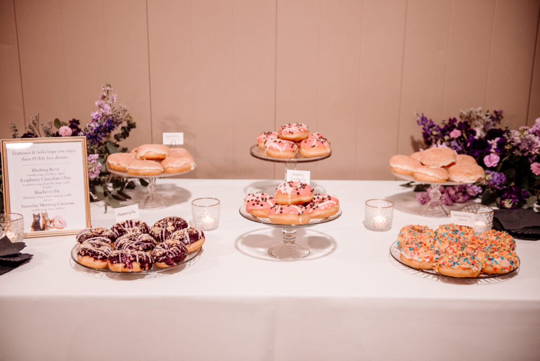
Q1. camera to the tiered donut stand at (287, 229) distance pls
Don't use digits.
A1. One hundred thirty-five centimetres.

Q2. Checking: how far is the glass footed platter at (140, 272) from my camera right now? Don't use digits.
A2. One hundred nineteen centimetres.

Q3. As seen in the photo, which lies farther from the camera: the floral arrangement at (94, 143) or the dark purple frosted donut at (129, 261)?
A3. The floral arrangement.

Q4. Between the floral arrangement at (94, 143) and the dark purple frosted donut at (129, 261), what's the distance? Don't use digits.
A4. Sixty-two centimetres.

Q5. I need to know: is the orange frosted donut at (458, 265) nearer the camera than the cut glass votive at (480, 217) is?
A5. Yes.

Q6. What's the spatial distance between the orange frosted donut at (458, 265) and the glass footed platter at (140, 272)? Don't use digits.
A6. Sixty-three centimetres.

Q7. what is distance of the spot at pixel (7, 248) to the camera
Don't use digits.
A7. One hundred twenty-seven centimetres.

